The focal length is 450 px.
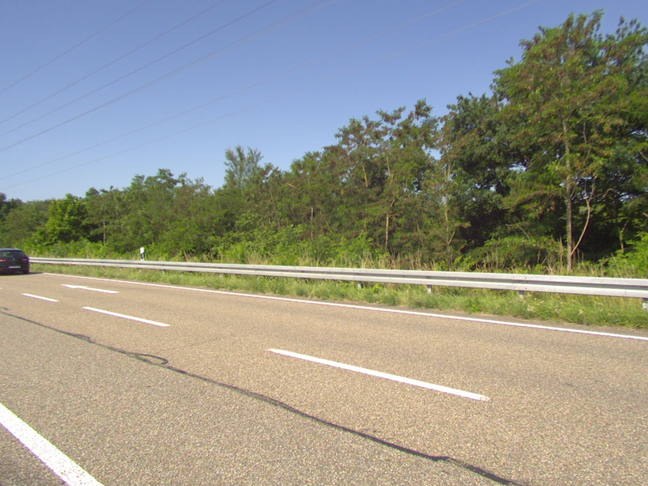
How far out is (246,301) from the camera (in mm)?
11621

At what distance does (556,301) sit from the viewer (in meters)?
8.14

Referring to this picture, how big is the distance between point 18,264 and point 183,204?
1364cm

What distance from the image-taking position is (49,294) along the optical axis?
1444cm

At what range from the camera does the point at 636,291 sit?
24.3 feet

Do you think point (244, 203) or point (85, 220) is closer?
point (244, 203)

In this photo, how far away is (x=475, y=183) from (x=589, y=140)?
585cm

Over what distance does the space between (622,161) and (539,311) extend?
12245 millimetres

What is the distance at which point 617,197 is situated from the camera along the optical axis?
21.1 m

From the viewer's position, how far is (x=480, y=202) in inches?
827

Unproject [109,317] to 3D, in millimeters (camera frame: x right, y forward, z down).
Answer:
(-4399, 9295, 1496)

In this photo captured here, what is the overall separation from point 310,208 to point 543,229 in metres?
12.3

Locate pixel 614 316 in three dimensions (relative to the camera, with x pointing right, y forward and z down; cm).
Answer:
(475, 737, 117)

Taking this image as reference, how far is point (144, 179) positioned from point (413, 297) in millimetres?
36024

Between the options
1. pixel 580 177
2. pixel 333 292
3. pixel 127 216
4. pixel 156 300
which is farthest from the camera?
pixel 127 216

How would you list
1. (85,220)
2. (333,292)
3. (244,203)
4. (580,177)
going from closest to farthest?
(333,292), (580,177), (244,203), (85,220)

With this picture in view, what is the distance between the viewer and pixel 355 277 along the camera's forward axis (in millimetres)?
11412

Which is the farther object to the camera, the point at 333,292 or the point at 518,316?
the point at 333,292

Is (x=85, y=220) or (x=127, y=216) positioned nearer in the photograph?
(x=127, y=216)

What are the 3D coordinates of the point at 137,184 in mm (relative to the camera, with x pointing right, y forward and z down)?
(-15997, 38776, -4908)

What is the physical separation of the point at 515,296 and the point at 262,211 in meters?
18.9

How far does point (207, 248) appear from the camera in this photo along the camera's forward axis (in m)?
28.4

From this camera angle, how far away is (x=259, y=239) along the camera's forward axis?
22070mm
